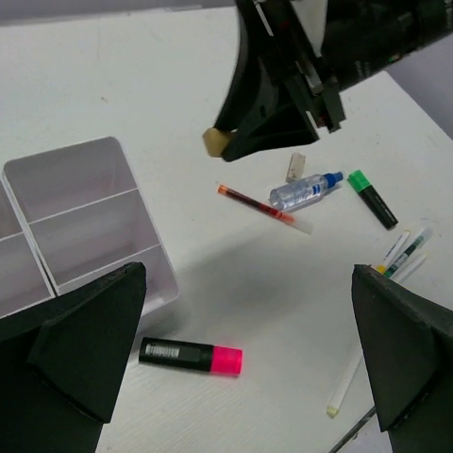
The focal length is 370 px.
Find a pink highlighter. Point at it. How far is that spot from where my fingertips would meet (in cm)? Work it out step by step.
Where the fingertips would meet: pixel (246, 271), depth ≈ 14.9 cm
Pink highlighter: pixel (177, 354), depth ≈ 37.4 cm
Forward = object depth - fingertip depth = 37.4 - 14.9 = 22.5 cm
Right of the fingertips ≈ -7.8 cm
Down from the fingertips ≈ 10.9 cm
Distance = sqrt(forward^2 + right^2 + down^2) = sqrt(22.5^2 + (-7.8)^2 + 10.9^2) = 26.2 cm
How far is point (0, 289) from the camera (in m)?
0.34
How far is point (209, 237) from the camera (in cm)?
46.7
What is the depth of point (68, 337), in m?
0.09
